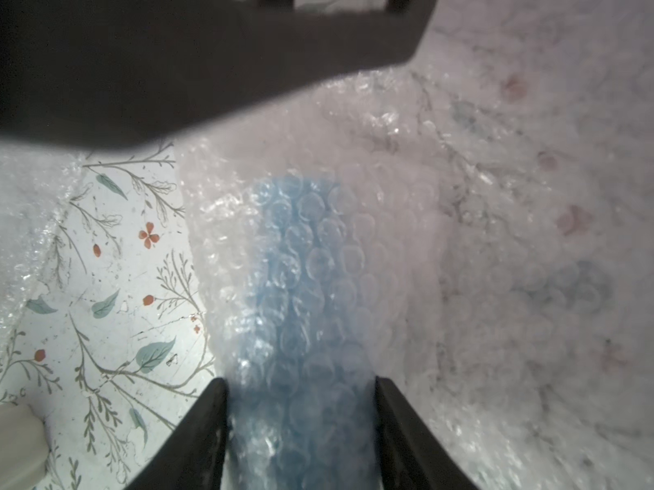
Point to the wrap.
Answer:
(358, 237)

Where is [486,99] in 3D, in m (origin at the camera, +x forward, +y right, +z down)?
(0.124, 0.068, -0.058)

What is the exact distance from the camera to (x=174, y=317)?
152mm

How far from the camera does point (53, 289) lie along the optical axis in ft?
0.56

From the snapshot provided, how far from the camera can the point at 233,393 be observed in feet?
0.28

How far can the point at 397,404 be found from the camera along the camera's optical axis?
0.271ft

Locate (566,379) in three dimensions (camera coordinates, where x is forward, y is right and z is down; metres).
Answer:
(0.119, 0.094, 0.050)

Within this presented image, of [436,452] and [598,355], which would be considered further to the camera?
[598,355]

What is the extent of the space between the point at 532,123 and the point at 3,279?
1.041 ft

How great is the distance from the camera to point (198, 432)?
68 millimetres

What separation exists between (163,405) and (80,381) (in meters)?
0.07

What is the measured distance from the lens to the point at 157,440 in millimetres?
154

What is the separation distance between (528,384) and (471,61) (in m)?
0.13

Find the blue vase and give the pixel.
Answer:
(286, 296)

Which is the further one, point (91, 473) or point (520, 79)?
point (91, 473)

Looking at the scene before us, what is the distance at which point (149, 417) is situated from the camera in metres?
0.15

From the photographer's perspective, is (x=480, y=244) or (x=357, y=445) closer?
(x=357, y=445)

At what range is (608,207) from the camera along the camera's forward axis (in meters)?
0.12

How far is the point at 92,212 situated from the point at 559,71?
0.26m
